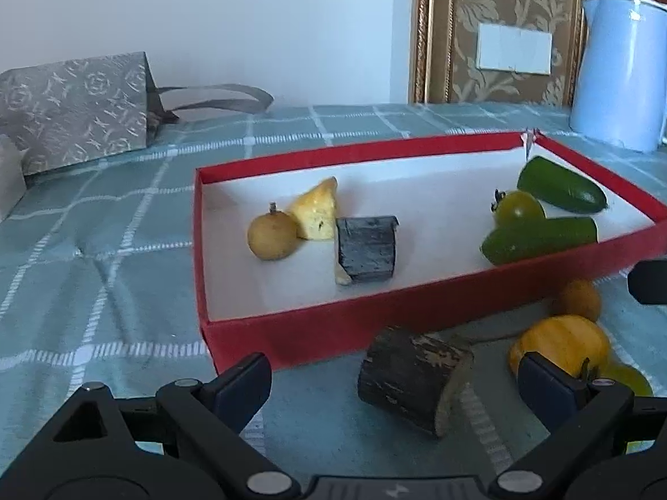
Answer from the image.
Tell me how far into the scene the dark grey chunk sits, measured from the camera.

0.218 m.

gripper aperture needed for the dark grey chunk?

0.031 m.

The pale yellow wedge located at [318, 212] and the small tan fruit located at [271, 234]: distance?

0.035 m.

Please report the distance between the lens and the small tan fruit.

0.242 m.

